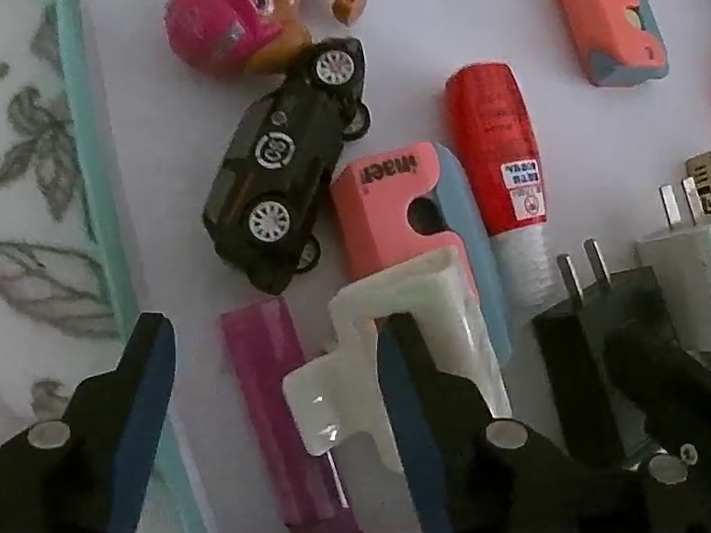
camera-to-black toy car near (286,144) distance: 14 centimetres
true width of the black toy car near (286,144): 3 centimetres
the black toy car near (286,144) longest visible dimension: 7 centimetres
